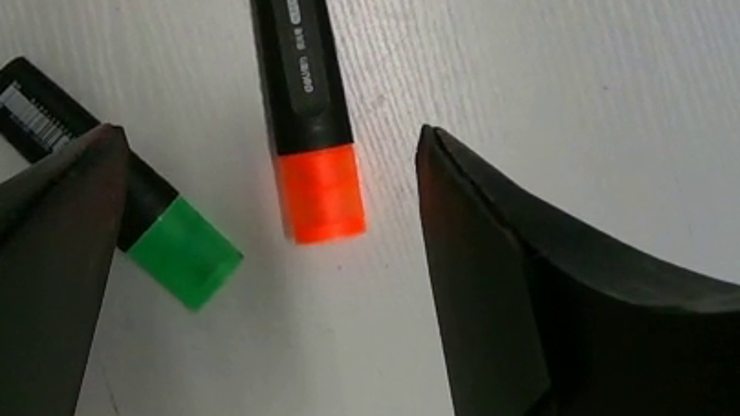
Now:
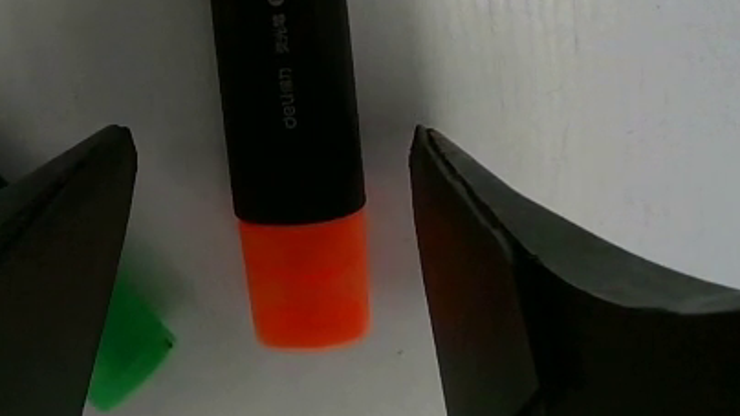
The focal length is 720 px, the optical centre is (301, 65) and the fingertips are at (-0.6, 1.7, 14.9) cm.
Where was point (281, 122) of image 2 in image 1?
[303, 88]
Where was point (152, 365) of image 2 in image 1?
[229, 272]
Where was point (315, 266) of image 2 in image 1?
[325, 178]
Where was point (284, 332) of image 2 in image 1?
[309, 227]
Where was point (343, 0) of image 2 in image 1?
[329, 21]
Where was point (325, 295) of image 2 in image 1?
[331, 201]
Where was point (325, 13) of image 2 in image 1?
[322, 27]
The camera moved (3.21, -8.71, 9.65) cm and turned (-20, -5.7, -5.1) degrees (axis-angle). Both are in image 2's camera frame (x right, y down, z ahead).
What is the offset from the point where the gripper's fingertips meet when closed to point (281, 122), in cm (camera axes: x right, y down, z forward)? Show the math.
In image 1: (303, 88)
Lens distortion: small
With the camera's turn undone = (303, 88) rotated by (20, 5.7, 5.1) degrees = (387, -168)
Disparity in y = -168 - 122 = -290 px
Pixels from centre = -168 - 65 = -233 px
Depth = (focal length * move down - pixels from centre * move ahead) / disparity = (720 * (-8.71) - (-233) * 9.65) / (-290) = (-6271.2 - (-2248.45)) / (-290) = -4022.75 / (-290) = 13.9 cm
Right of the camera = (x - centre x) * depth / focal length = (281 - 301) * 13.9 / 720 = -0.4 cm
Down from the camera = (y - centre y) * depth / focal length = (122 - 65) * 13.9 / 720 = 1.1 cm
Offset = (right, down, depth) - fingertips = (-0.4, 1.1, 13.9) - (-0.6, 1.7, 14.9) = (0.2, -0.6, -1.0) cm
Would closing now pinch that exact spot? maybe
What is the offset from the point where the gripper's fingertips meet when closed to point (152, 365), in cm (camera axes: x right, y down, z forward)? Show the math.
In image 1: (229, 272)
Lens distortion: small
With the camera's turn undone = (229, 272) rotated by (20, 5.7, 5.1) degrees = (296, 11)
Disparity in y = 11 - 365 = -354 px
Pixels from centre = 11 - 65 = -54 px
Depth = (focal length * move down - pixels from centre * move ahead) / disparity = (720 * (-8.71) - (-54) * 9.65) / (-354) = (-6271.2 - (-521.1)) / (-354) = -5750.1 / (-354) = 16.2 cm
Right of the camera = (x - centre x) * depth / focal length = (152 - 301) * 16.2 / 720 = -3.4 cm
Down from the camera = (y - centre y) * depth / focal length = (365 - 65) * 16.2 / 720 = 6.8 cm
Offset = (right, down, depth) - fingertips = (-3.4, 6.8, 16.2) - (-0.6, 1.7, 14.9) = (-2.8, 5.1, 1.3) cm
Would closing now pinch that exact spot? no
